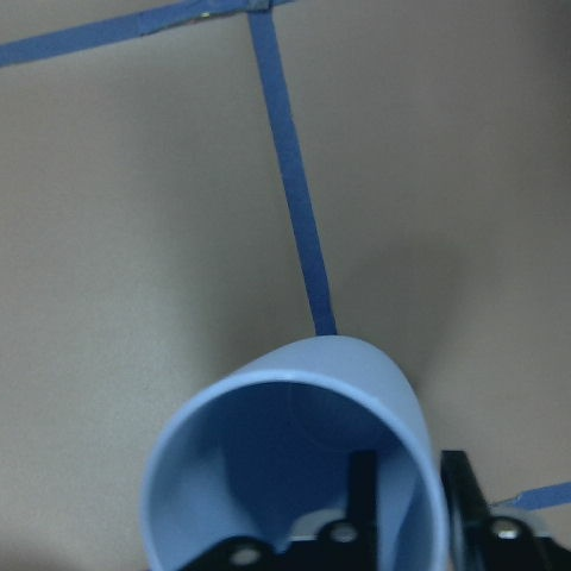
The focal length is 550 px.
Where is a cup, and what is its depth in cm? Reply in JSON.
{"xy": [249, 458], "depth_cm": 18.9}
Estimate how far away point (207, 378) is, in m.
0.245
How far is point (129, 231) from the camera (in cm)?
23.8
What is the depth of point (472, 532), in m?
0.115
